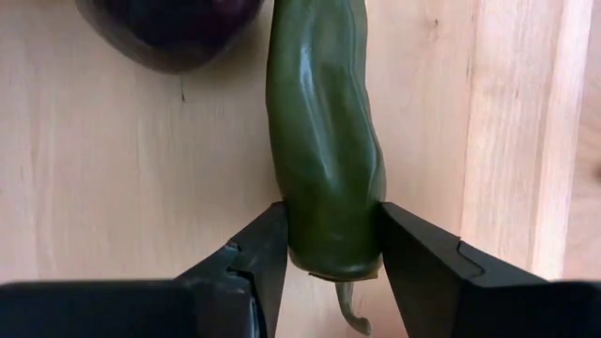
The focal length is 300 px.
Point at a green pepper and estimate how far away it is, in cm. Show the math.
Location: (329, 162)
Edge pixels: (274, 163), (380, 151)
Size in pixels = √((380 − 274)² + (163 − 151)²) = 107 px
Real size ≈ 3.4 cm
Distance from the camera = focal length × real size ÷ size in pixels = 300 × 3.4 ÷ 107 = 9.5 cm
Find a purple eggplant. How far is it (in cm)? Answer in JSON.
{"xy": [172, 33], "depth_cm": 8.5}
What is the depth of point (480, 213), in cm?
12.6
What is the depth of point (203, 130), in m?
0.126
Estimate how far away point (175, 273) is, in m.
0.132
